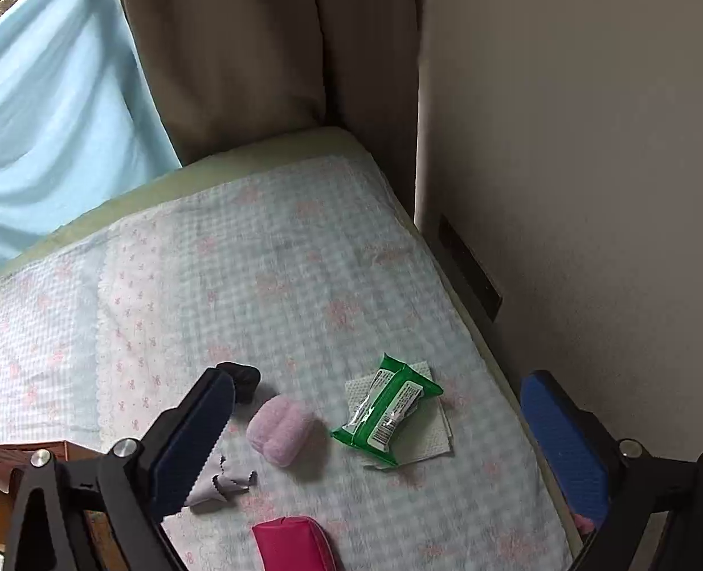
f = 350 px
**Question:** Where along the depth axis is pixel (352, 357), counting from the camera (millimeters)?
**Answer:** 410 mm

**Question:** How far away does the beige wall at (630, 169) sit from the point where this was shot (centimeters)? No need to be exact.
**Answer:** 26 cm

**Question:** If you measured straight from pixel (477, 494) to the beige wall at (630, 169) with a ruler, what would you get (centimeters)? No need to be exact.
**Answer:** 38 cm

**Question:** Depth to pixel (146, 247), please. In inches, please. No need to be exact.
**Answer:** 22 in

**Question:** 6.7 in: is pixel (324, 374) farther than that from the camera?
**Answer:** Yes

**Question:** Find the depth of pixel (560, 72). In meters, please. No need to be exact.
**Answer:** 0.29 m

